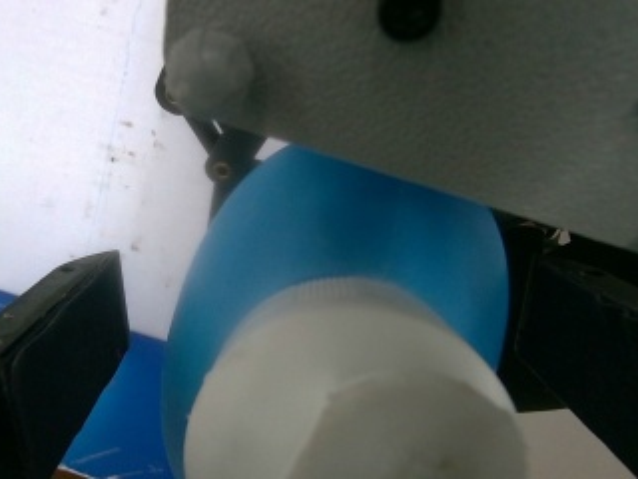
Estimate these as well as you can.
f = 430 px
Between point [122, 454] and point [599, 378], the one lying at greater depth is point [122, 454].
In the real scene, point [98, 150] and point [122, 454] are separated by 0.235 metres, point to point.
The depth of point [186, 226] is 0.359 metres.
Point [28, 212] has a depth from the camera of 0.353 metres.
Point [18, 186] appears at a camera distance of 0.348 metres.
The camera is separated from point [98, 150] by 0.344 metres.
